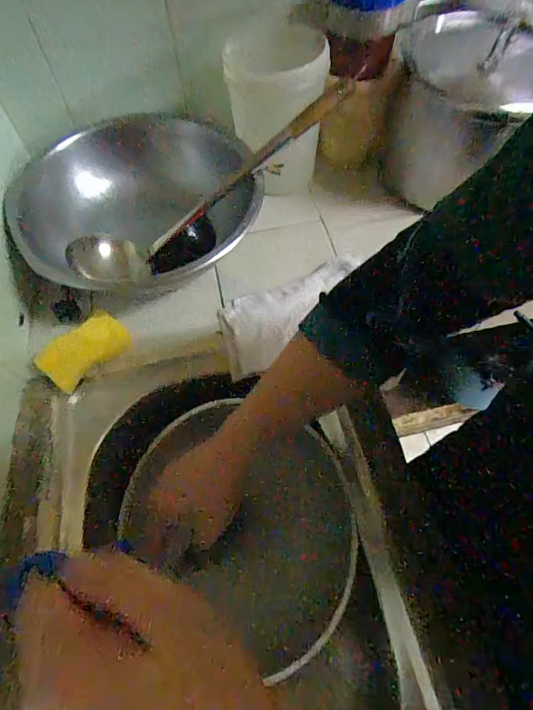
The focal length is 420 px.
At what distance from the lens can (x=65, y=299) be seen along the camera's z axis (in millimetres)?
604

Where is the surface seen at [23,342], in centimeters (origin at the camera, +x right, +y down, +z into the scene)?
(-34.3, -2.2, 59.6)

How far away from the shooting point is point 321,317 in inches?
16.49

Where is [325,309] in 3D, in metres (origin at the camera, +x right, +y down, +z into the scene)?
(0.058, -0.048, 0.414)

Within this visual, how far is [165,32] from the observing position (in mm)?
600

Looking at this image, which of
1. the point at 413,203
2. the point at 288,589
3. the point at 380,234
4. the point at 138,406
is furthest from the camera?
the point at 413,203

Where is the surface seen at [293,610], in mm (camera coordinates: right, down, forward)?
(29, 272, 495)

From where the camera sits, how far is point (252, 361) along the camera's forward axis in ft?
1.94

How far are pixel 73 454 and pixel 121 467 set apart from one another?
0.199ft

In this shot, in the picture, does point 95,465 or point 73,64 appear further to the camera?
point 73,64

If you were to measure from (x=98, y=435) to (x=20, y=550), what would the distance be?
14.0 cm

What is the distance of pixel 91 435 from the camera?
1.837 feet

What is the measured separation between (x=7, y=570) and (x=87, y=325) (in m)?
0.29

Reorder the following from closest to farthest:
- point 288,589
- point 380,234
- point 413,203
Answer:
point 288,589 → point 380,234 → point 413,203

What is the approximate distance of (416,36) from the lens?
58.7 cm

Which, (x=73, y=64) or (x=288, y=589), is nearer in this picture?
(x=288, y=589)

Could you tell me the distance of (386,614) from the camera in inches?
18.98

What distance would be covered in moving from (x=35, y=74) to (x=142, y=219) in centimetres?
26.6

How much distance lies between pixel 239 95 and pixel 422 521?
1.997ft

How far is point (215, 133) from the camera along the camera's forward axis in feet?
2.23

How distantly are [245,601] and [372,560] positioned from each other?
14.7cm

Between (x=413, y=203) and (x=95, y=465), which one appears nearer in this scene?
(x=95, y=465)

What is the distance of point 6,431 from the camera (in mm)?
556
